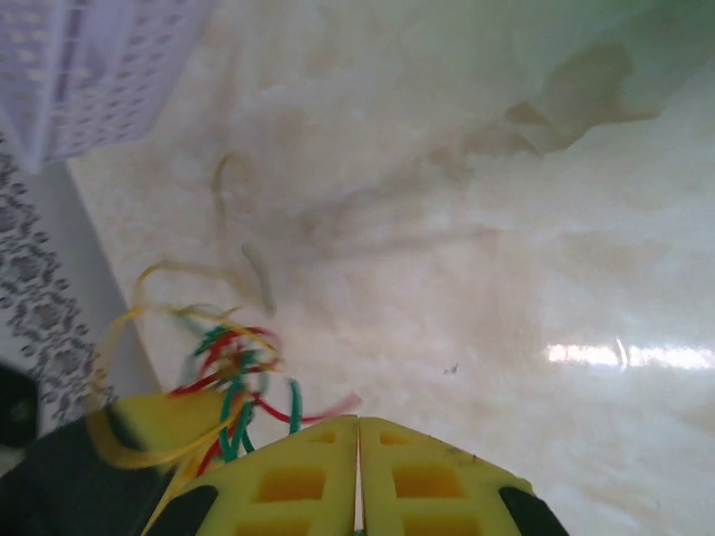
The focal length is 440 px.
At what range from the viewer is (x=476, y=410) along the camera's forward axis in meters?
0.21

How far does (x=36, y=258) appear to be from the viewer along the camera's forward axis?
512mm

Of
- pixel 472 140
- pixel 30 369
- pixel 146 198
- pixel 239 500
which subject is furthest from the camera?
pixel 30 369

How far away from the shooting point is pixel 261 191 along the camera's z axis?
266 millimetres

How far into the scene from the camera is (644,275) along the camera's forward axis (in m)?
0.14

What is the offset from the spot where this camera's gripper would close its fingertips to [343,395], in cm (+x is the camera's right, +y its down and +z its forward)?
(-1.0, 4.4, 18.9)

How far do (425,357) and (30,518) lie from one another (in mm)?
166

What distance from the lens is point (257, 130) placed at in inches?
9.79

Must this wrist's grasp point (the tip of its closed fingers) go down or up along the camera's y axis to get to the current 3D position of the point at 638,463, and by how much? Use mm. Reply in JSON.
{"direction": "down", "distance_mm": 38}

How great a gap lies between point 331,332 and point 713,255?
0.619 feet

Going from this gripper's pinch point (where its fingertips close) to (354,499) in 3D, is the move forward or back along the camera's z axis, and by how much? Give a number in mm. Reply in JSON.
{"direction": "back", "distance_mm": 30}

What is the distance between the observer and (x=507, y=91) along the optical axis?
153mm

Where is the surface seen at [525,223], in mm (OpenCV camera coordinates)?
(63, -18, 165)

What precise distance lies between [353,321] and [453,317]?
67mm

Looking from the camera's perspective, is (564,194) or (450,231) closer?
(564,194)

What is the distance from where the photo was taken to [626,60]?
12.8 cm

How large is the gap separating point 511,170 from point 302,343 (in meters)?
0.18

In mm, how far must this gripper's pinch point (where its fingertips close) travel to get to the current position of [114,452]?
101

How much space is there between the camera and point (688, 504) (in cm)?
16.0

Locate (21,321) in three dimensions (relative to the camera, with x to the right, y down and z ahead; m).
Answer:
(-0.384, 0.055, 0.497)

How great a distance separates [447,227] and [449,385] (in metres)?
0.08

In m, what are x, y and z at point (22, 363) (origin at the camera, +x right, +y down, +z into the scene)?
(-0.381, 0.103, 0.494)

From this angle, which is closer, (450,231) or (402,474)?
(402,474)

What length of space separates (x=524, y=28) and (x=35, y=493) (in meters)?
0.22

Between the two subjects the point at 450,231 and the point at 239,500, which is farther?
the point at 450,231

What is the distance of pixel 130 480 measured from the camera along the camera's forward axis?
141 mm

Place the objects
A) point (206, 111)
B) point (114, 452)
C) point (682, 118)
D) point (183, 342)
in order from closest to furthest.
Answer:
1. point (682, 118)
2. point (114, 452)
3. point (206, 111)
4. point (183, 342)
